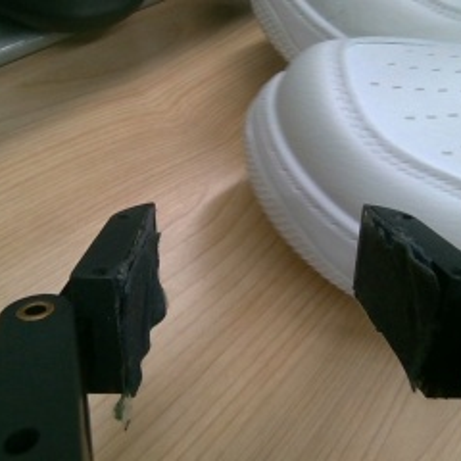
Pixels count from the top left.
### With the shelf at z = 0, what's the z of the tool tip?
The drop is 6.4 cm.

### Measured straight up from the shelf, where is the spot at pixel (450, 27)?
It's 7.2 cm up.

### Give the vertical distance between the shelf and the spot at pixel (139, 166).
Its height is 0.0 cm.

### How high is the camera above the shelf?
The camera is at 15.9 cm.

